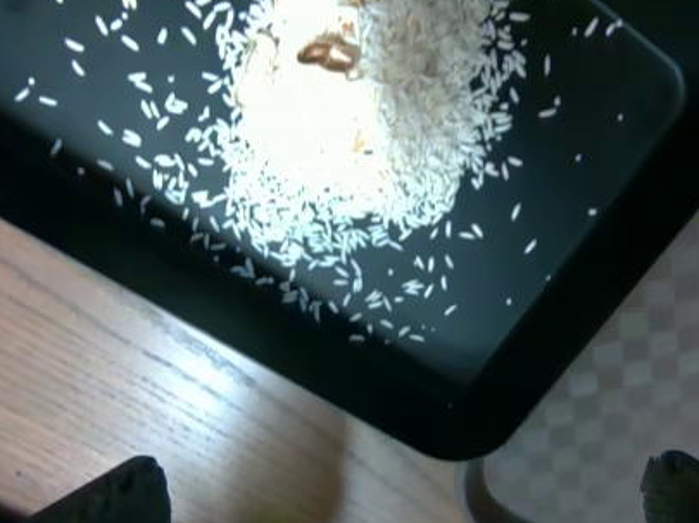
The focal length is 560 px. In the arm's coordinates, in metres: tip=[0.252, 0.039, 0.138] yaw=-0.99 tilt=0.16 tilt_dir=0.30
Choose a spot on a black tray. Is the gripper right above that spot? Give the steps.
Black tray: pixel (665, 85)
Going straight down, the gripper lands at: (385, 262)
Gap right in the picture ≈ 0.108 m
Gap up in the picture ≈ 0.072 m
Picture right, in the arm's axes = (cos(yaw), sin(yaw)) = (cos(-0.99), sin(-0.99)) = (0.549, -0.836)
Picture up, in the arm's axes = (-sin(yaw), cos(yaw)) = (0.836, 0.549)
Move = gap right × picture right + gap up × picture up = 0.108 × (0.549, -0.836) + 0.072 × (0.836, 0.549) = (0.119, -0.051) m
New position = tip + move = (0.252, 0.039) + (0.119, -0.051) = (0.371, -0.012) m
Length of the move = √(0.119² + (-0.051)²) = 0.129 m
Lined up (within 0.02 m)? 0.129 ≥ 0.02, so no
